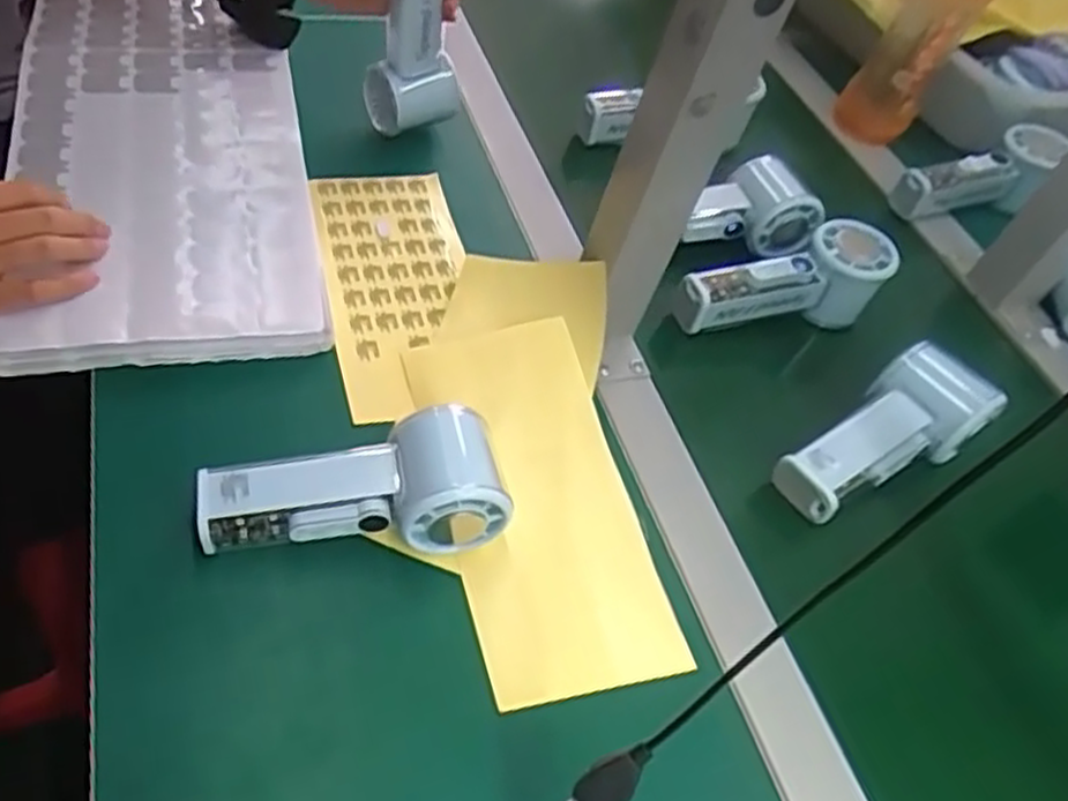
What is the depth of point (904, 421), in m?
0.509
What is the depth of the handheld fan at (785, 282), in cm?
61.6
